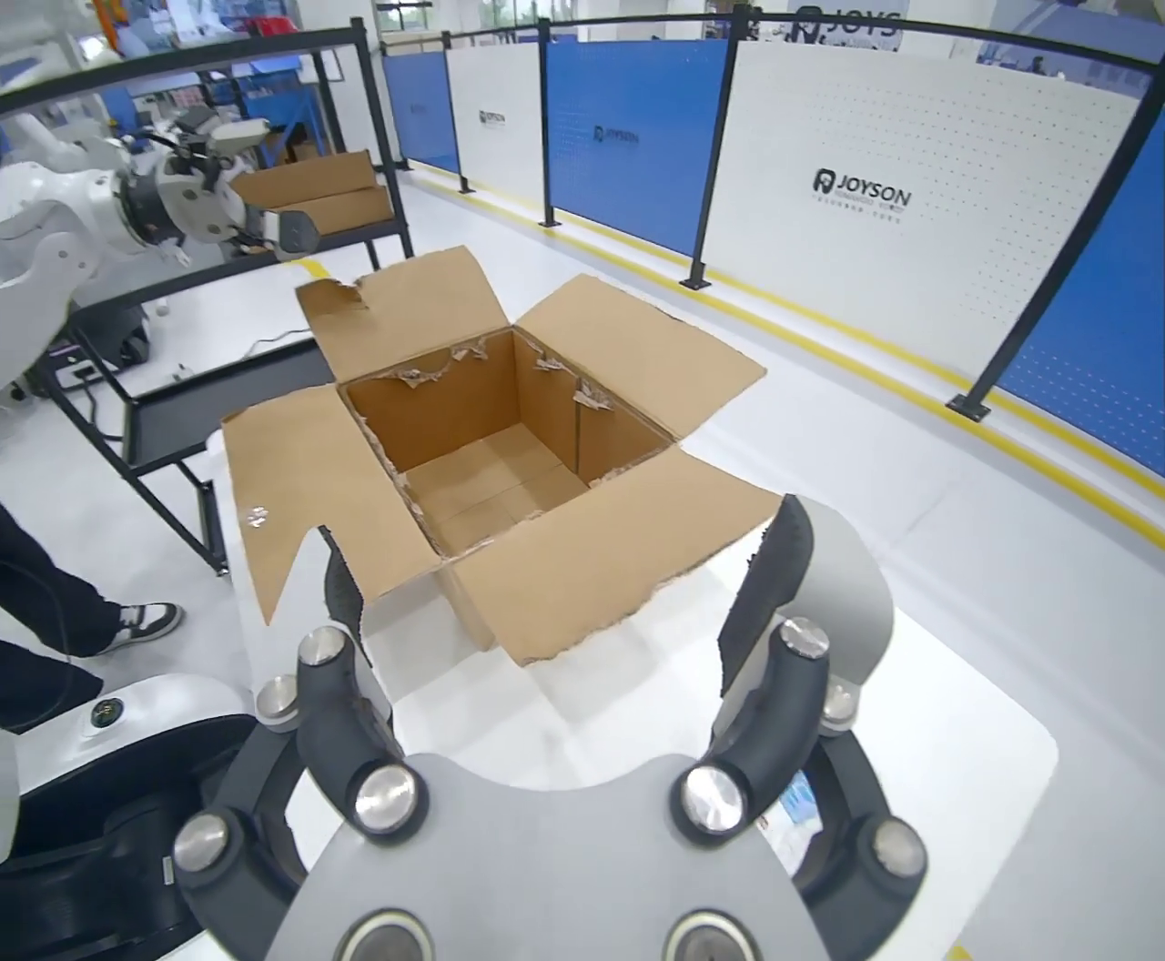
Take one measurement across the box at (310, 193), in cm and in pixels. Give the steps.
Real span ≈ 13.2 cm
Edge pixels: (303, 160), (319, 232)
Span in pixels = √((319 - 303)² + (232 - 160)²) = 74 px
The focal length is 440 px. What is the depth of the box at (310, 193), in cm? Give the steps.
Distance from the camera = focal length · real span / span in pixels = 440 · 13.2 / 74 = 78.5 cm
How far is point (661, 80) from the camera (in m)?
2.234
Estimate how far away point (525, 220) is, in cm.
319.0
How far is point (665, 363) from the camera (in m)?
0.464
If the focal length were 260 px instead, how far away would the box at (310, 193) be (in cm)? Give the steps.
Distance from the camera = focal length · real span / span in pixels = 260 · 13.2 / 74 = 46.4 cm
